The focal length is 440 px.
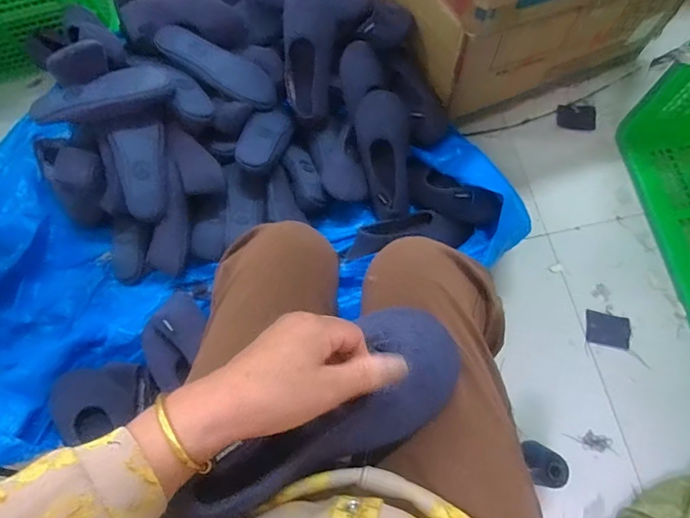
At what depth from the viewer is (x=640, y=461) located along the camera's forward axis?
76.4 cm

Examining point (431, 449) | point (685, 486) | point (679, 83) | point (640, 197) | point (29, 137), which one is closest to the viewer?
point (431, 449)

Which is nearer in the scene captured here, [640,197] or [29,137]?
[640,197]

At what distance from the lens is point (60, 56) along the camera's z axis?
0.775m

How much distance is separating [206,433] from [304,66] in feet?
2.610

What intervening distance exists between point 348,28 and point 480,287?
2.181ft

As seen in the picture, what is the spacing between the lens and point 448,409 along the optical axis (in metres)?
0.358

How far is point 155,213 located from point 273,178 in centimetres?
23.5

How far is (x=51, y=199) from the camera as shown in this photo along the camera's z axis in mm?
974

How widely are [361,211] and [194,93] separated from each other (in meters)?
0.395

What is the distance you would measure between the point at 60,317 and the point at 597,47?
3.999 feet

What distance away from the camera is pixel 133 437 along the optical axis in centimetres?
24.2

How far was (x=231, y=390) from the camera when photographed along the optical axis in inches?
10.22

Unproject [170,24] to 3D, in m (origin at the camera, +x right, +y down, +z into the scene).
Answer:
(-0.341, -0.460, 0.866)

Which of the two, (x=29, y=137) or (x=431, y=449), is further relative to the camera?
(x=29, y=137)

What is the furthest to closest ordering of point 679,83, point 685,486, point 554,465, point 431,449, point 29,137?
point 29,137 → point 679,83 → point 685,486 → point 554,465 → point 431,449

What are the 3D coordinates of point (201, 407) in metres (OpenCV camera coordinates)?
(-0.083, 0.086, 0.253)

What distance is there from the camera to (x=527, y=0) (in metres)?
0.644

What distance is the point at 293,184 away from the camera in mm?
902

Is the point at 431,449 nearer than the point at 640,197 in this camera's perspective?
Yes

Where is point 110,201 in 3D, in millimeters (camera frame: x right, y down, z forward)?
(-457, -111, 857)

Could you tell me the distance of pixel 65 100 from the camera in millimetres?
789

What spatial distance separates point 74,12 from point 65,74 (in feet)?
0.665
